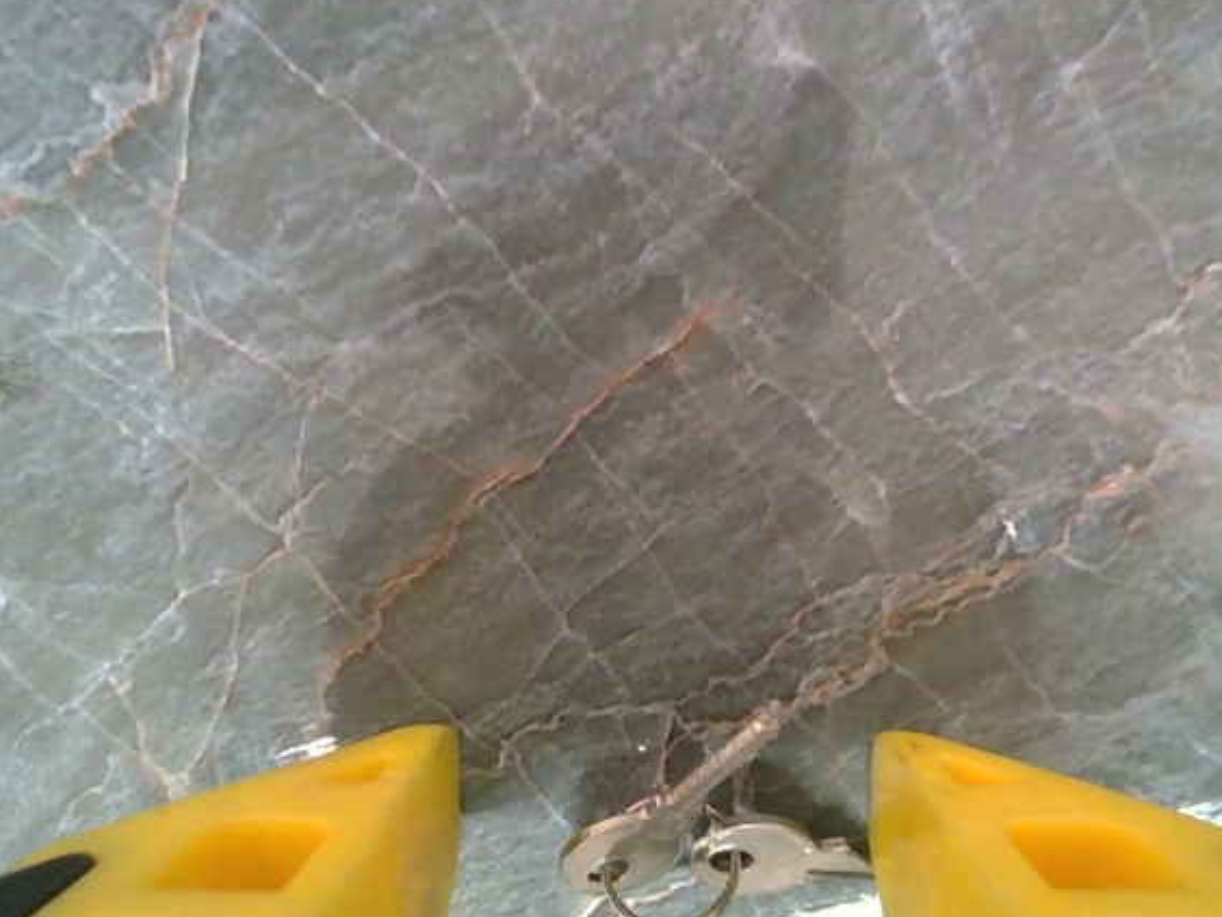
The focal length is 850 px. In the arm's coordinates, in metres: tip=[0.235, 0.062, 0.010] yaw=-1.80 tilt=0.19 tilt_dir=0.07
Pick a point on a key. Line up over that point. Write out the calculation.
Key: pixel (666, 801)
Where the gripper would land: (668, 766)
Error right in the image ≈ 0.000 m
Error up in the image ≈ -0.004 m
Image right, in the arm's axes = (cos(yaw), sin(yaw)) = (cos(-1.80), sin(-1.80)) = (-0.227, -0.974)
Image up, in the arm's axes = (-sin(yaw), cos(yaw)) = (0.974, -0.227)
Move = error right * image right + error up * image up = 0.000 * (-0.227, -0.974) + (-0.004) * (0.974, -0.227) = (-0.004, 0.001) m
Goal = tip + move = (0.235, 0.062) + (-0.004, 0.001) = (0.231, 0.063) m
Length of the move = sqrt((-0.004)^2 + 0.001^2) = 0.004 m
Already lined up (within 0.02 m)? 0.004 < 0.02, so yes
